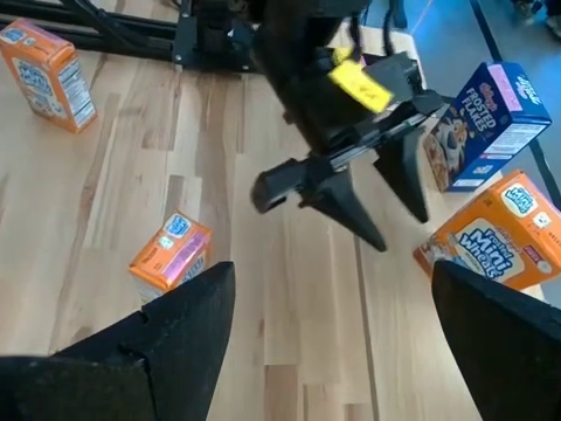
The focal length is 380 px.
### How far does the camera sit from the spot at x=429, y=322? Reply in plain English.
The spot at x=429, y=322 sits 0.49 meters from the camera.

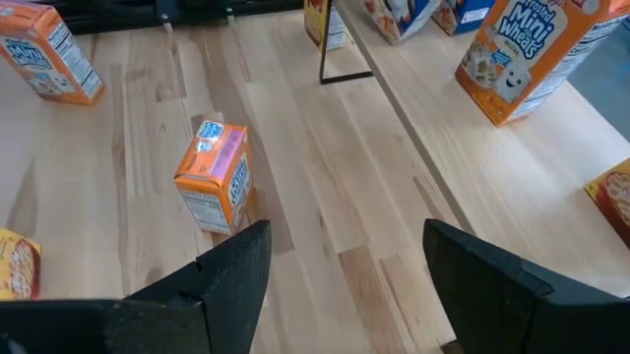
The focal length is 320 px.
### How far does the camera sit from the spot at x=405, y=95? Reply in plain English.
The spot at x=405, y=95 sits 0.30 meters from the camera.

